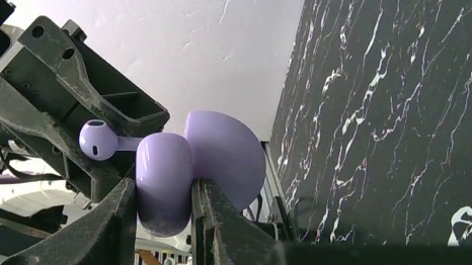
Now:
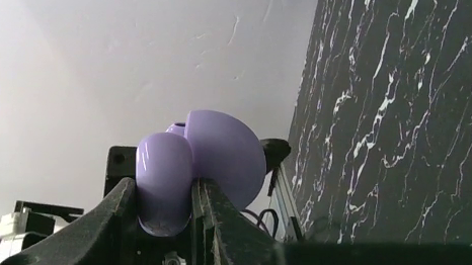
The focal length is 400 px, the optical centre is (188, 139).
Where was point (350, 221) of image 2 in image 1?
[337, 195]
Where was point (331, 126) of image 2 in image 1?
[320, 105]
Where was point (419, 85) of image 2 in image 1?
[412, 58]
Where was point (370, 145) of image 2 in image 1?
[359, 120]
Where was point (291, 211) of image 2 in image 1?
[275, 191]
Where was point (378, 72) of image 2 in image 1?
[370, 48]
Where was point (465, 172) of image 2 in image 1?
[456, 139]
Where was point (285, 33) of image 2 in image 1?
[275, 14]
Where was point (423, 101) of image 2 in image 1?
[416, 74]
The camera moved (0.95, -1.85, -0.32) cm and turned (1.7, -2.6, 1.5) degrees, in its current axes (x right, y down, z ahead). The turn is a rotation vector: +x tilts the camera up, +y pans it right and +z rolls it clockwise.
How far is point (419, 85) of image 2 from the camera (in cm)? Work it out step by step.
In image 1: (412, 58)
Lens distortion: small
Without the rotation = (412, 58) rotated by (-1.7, 2.6, -1.5) degrees = (433, 62)
Shift in y = 62 - 85 = -23 px
Pixels from centre = 62 - 139 = -77 px
Depth = (focal length × move down - pixels from centre × move ahead) / shift = (400 × (-1.85) - (-77) × (-0.32)) / (-23) = (-740 - 24.64) / (-23) = -764.64 / (-23) = 33.2 cm
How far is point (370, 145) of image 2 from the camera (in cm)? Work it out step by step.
In image 1: (359, 120)
Lens distortion: small
Without the rotation = (359, 120) rotated by (-1.7, 2.6, -1.5) degrees = (380, 127)
Shift in y = 127 - 145 = -18 px
Pixels from centre = 127 - 139 = -12 px
Depth = (focal length × move down - pixels from centre × move ahead) / shift = (400 × (-1.85) - (-12) × (-0.32)) / (-18) = (-740 - 3.84) / (-18) = -743.84 / (-18) = 41.3 cm
